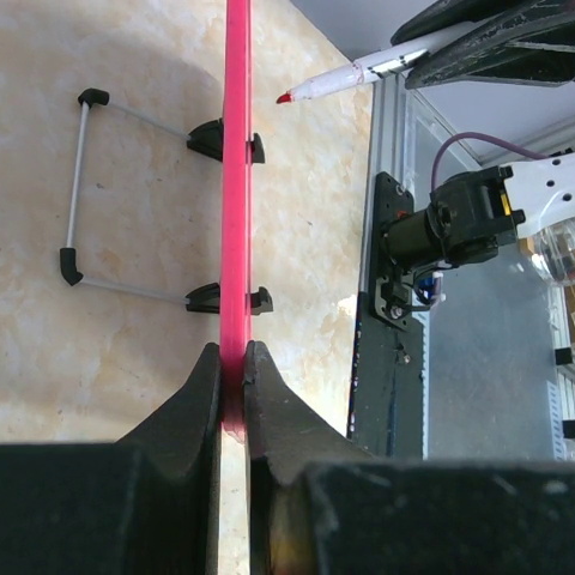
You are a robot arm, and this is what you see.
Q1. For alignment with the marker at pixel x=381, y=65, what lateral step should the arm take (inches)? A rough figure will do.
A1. From here, 2 in to the right.

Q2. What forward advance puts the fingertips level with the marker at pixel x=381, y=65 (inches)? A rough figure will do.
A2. Approximately 4 in.

